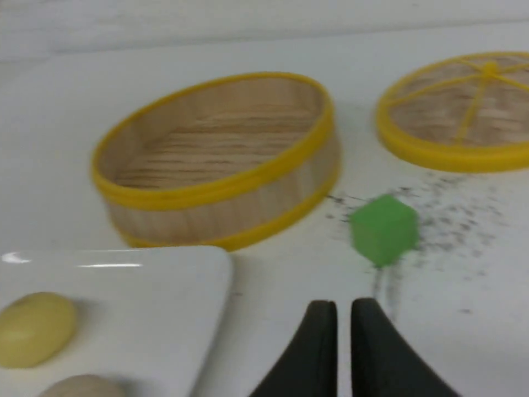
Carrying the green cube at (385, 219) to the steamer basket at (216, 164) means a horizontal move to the left in the frame.
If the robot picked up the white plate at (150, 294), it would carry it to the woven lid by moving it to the right in the frame.
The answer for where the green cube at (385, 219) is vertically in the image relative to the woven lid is down.
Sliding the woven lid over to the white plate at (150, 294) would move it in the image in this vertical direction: down.
